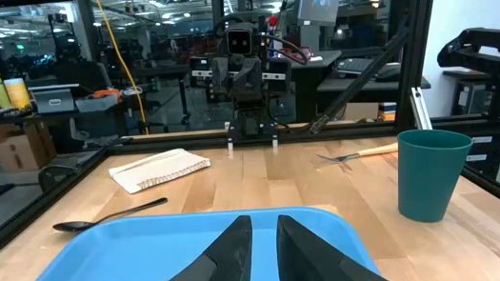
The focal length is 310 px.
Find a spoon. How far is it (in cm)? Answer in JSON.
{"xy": [70, 227], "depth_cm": 44.6}
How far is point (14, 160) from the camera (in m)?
2.928
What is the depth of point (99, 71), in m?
2.546
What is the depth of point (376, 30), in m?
3.803
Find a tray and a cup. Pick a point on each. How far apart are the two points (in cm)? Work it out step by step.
Tray: at (130, 252), depth ≈ 40.0 cm
Cup: at (420, 155), depth ≈ 38.3 cm
Gap across the image ≈ 38.8 cm
Depth gap = 40.0 - 38.3 = 1.7 cm
Total distance = √(gap across the image² + depth gap²) = √(38.8² + 1.7²) = 38.8 cm
